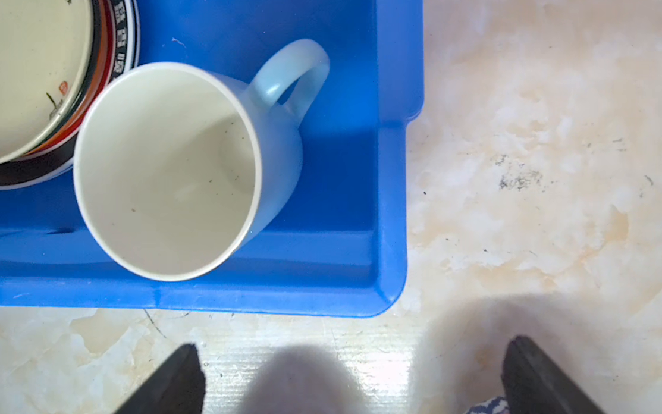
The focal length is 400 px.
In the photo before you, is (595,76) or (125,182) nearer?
(125,182)

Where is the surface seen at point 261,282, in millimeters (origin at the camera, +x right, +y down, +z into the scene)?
(-29, 28, 184)

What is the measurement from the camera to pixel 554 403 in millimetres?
78

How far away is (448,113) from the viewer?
0.821ft

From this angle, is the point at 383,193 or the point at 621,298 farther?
the point at 621,298

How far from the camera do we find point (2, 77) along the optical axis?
0.856 ft

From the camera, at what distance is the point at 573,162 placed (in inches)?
9.54

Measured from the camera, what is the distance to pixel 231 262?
19.8 centimetres

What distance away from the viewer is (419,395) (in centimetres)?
27.8

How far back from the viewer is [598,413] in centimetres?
7.3

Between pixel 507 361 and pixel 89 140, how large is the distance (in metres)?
0.174

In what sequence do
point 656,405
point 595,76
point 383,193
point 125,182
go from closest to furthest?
point 383,193 < point 125,182 < point 595,76 < point 656,405

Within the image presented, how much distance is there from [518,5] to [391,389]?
24.7 cm

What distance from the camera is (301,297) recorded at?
0.179m

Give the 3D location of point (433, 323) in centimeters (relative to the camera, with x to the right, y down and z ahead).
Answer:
(6.7, 6.7, 27.0)

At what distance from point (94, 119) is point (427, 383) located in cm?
23.8

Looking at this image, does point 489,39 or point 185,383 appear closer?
point 185,383

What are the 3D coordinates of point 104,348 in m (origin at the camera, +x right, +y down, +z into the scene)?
(-0.156, 0.088, 0.308)

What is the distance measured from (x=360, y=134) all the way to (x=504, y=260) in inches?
4.68

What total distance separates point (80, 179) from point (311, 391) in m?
0.191

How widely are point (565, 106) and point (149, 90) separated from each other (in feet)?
0.778

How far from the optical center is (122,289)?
0.190m

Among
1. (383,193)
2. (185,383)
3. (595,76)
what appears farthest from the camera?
(595,76)
